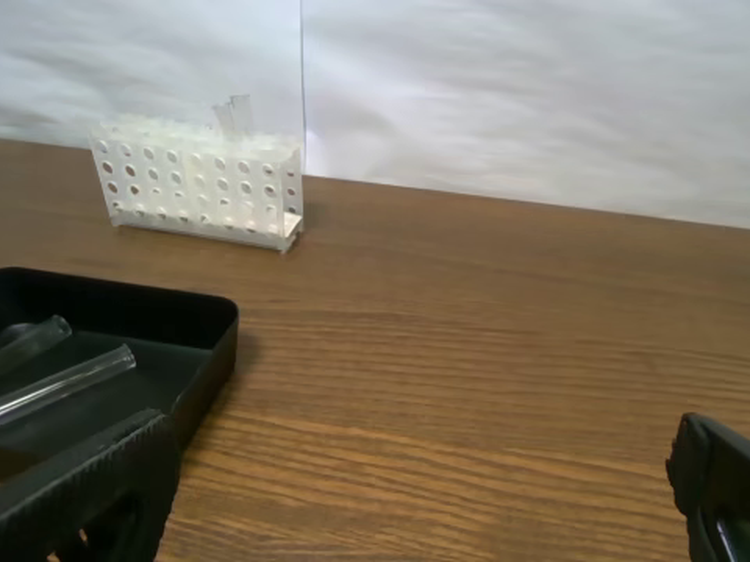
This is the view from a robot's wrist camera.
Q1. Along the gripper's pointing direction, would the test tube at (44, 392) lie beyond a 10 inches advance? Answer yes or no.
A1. No.

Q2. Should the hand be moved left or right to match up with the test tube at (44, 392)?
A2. Left.

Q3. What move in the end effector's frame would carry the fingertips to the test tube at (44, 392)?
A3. 9.4 inches to the left, 5.3 inches down and 6.7 inches forward.

